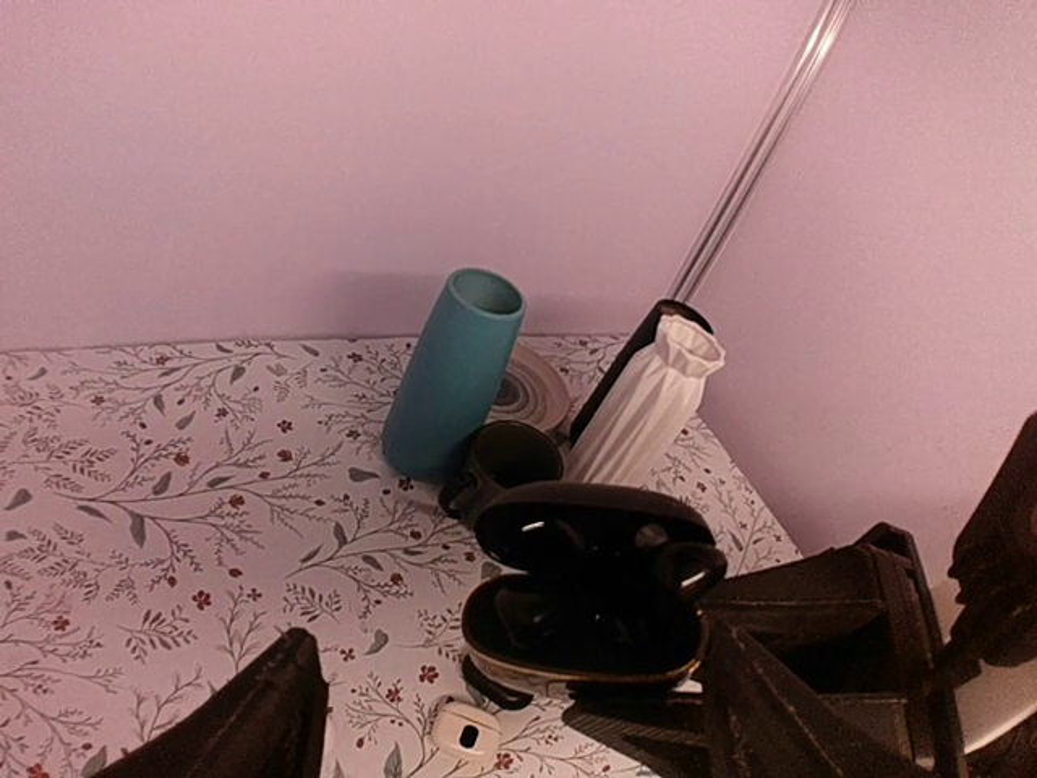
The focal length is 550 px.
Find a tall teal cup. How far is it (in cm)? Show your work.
Location: (462, 352)
Opposite edges: (412, 359), (494, 392)
Size in pixels = √((494 − 412)² + (392 − 359)²) = 88 px
Actual size ≈ 7.9 cm
Distance from the camera = focal length × actual size / size in pixels = 550 × 7.9 / 88 = 49.4 cm
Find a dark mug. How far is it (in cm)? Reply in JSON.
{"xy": [509, 454], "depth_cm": 54.2}
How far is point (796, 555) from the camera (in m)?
0.67
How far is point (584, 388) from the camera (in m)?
0.78
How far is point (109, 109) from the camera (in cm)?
36.7
